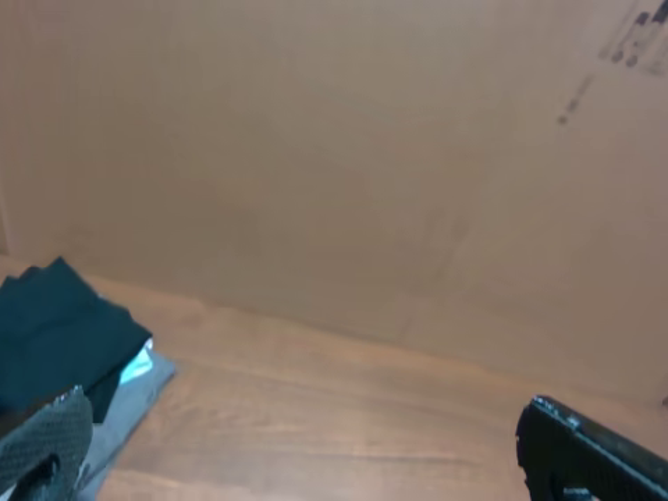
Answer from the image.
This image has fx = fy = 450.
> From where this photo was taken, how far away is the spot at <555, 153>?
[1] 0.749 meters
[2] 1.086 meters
[1]
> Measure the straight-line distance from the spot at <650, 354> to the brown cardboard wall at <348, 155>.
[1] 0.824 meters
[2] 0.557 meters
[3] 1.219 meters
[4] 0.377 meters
[1]
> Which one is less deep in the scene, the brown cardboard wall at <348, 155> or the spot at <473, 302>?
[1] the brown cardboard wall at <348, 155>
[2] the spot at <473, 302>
[1]
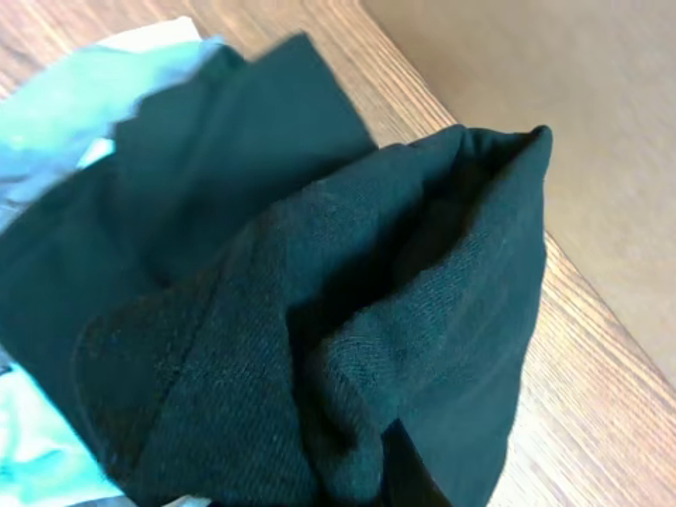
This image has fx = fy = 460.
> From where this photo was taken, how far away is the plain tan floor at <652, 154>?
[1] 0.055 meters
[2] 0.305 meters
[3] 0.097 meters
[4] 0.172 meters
[2]
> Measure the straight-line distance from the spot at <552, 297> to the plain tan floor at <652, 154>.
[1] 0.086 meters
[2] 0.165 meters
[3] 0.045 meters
[2]
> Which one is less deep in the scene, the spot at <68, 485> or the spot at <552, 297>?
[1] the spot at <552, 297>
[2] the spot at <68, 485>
[2]
